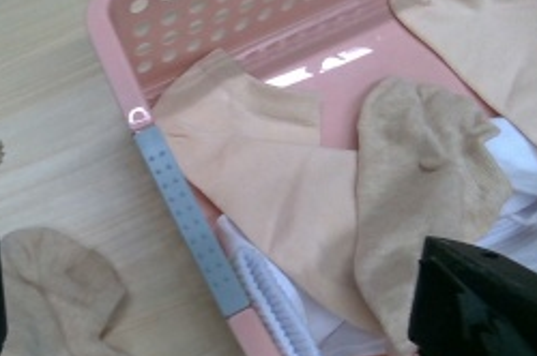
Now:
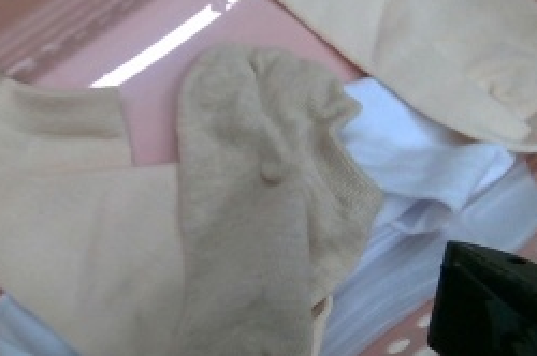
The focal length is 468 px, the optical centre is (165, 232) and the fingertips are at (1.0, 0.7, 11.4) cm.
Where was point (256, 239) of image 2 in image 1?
[413, 205]
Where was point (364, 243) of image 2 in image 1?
[494, 219]
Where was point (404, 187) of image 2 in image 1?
[528, 187]
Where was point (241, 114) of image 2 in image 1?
[410, 123]
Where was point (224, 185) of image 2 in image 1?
[389, 169]
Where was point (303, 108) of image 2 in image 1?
[457, 125]
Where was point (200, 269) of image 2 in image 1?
[369, 220]
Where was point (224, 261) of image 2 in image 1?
[387, 218]
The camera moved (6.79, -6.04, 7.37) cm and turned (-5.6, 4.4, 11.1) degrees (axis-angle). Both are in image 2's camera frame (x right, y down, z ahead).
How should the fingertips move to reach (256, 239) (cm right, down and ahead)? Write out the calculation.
In image 1: (413, 205)
Lens distortion: small
Corrected for the turn = (413, 205) rotated by (5.6, -4.4, -11.1) degrees = (358, 118)
Shift in y = 118 - 239 = -121 px
Pixels from centre = 118 - 232 = -114 px
Depth = (focal length × move down - pixels from centre × move ahead) / shift = (468 × (-6.04) - (-114) × 7.37) / (-121) = (-2826.72 - (-840.18)) / (-121) = -1986.54 / (-121) = 16.4 cm
Right of the camera = (x - centre x) × depth / focal length = (256 - 165) × 16.4 / 468 = 3.2 cm
Down from the camera = (y - centre y) × depth / focal length = (239 - 232) × 16.4 / 468 = 0.2 cm
Offset = (right, down, depth) - fingertips = (3.2, 0.2, 16.4) - (1.0, 0.7, 11.4) = (2.2, -0.5, 5.0) cm
Between the fingers? no
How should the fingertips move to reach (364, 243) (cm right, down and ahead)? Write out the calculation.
In image 1: (494, 219)
Lens distortion: small
Corrected for the turn = (494, 219) rotated by (5.6, -4.4, -11.1) degrees = (435, 117)
Shift in y = 117 - 243 = -126 px
Pixels from centre = 117 - 232 = -115 px
Depth = (focal length × move down - pixels from centre × move ahead) / shift = (468 × (-6.04) - (-115) × 7.37) / (-126) = (-2826.72 - (-847.55)) / (-126) = -1979.17 / (-126) = 15.7 cm
Right of the camera = (x - centre x) × depth / focal length = (364 - 165) × 15.7 / 468 = 6.7 cm
Down from the camera = (y - centre y) × depth / focal length = (243 - 232) × 15.7 / 468 = 0.4 cm
Offset = (right, down, depth) - fingertips = (6.7, 0.4, 15.7) - (1.0, 0.7, 11.4) = (5.7, -0.3, 4.3) cm
Between the fingers? no
